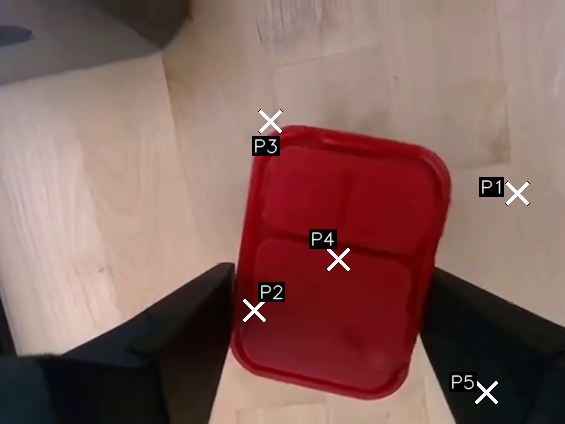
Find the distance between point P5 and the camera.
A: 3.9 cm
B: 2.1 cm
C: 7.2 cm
C
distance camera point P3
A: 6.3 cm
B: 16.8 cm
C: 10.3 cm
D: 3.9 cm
B
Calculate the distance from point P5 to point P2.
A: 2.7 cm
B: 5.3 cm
B
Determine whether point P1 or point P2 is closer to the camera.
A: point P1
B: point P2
B
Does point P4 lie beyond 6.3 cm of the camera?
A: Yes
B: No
A
